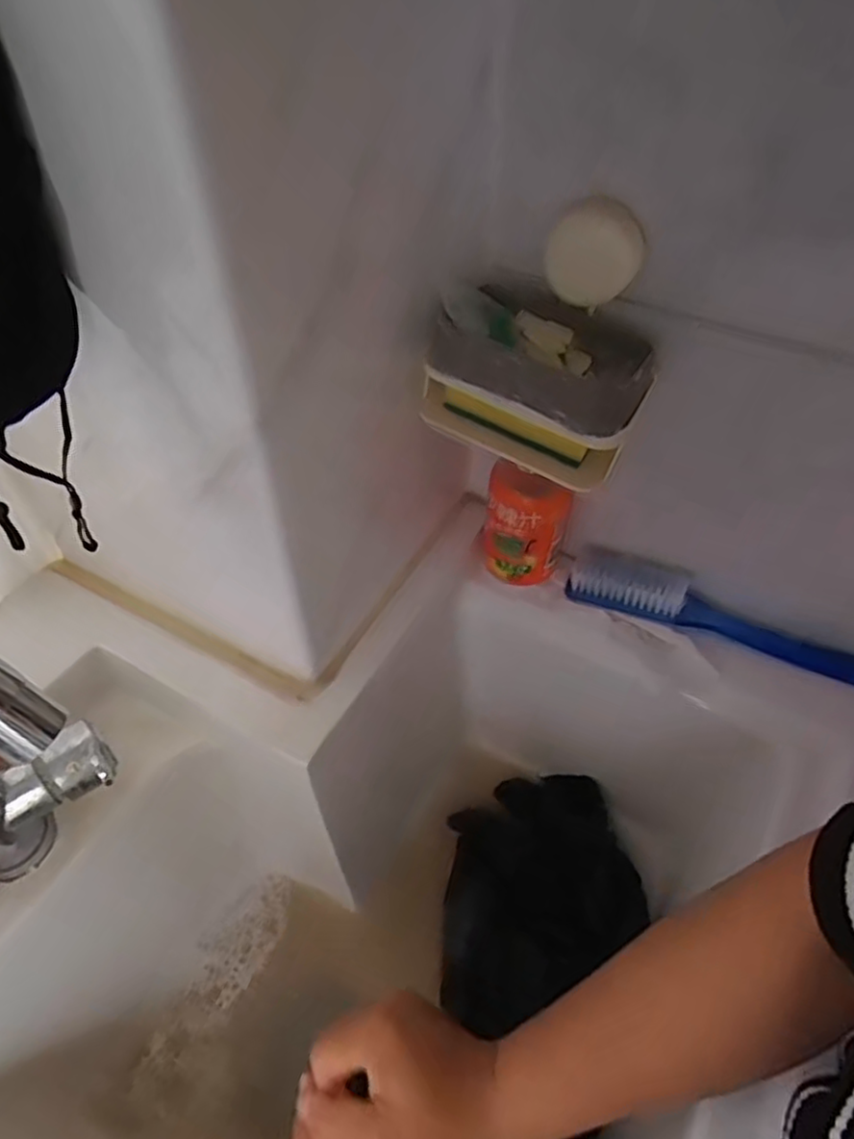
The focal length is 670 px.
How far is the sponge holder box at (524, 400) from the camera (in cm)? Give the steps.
Endpoints: (430, 329), (634, 422)
True span ≈ 13.9 cm
Span in the image = √((634 − 430)² + (422 − 329)²) = 224 px
Distance from the camera = focal length × true span ÷ span in the image = 670 × 13.9 ÷ 224 = 41.6 cm
